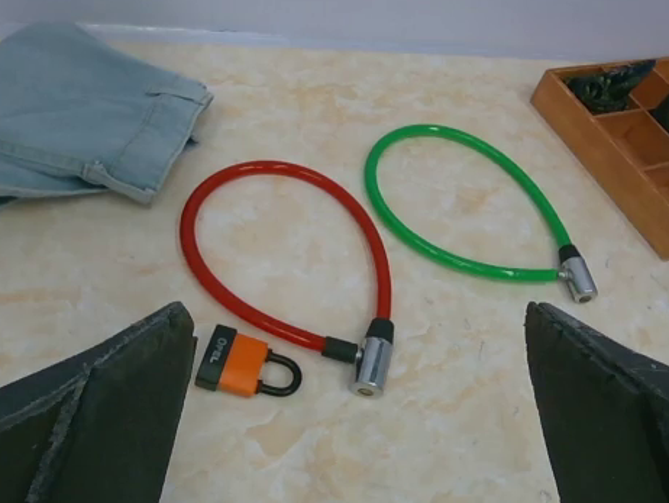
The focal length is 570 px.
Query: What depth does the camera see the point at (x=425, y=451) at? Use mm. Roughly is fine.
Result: around 412 mm
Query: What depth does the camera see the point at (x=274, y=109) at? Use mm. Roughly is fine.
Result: around 607 mm
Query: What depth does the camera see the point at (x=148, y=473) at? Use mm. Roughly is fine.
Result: around 120 mm
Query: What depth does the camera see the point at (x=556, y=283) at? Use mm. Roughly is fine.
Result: around 531 mm
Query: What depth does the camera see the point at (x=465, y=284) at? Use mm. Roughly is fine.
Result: around 511 mm
